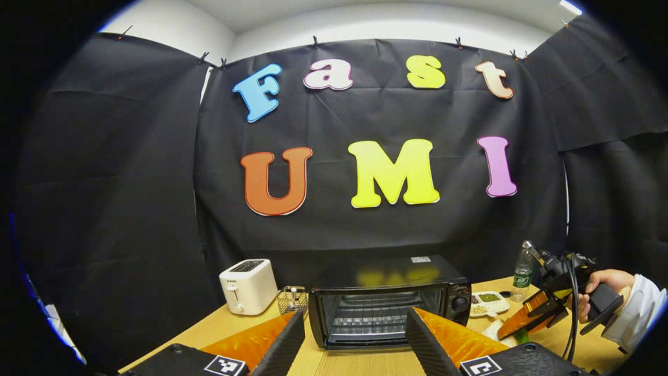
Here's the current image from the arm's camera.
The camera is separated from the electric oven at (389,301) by 0.559 m.
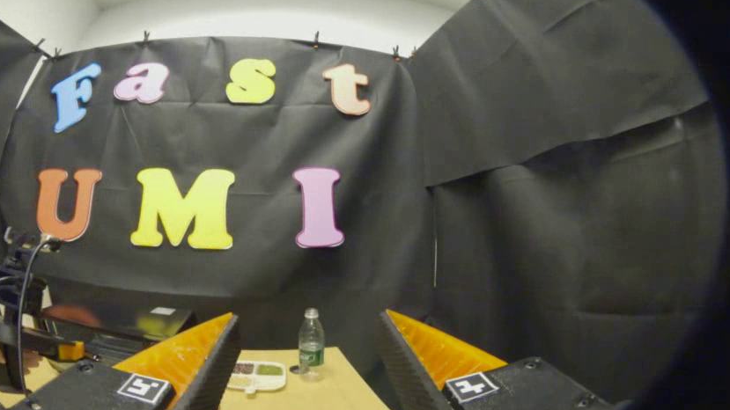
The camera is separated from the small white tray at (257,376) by 0.554 m.
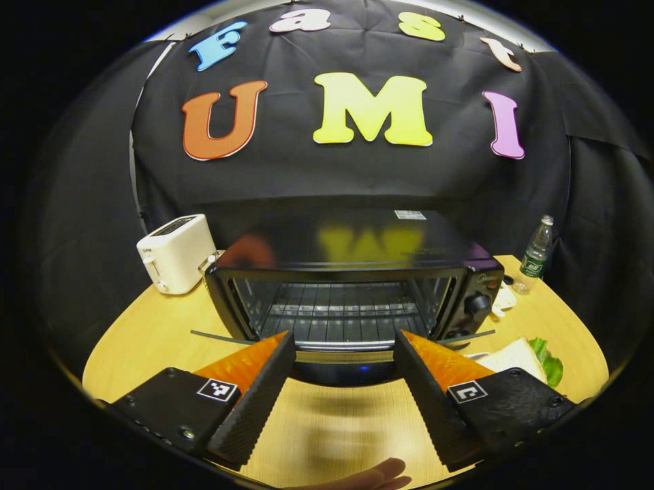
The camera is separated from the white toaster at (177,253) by 0.417 m.
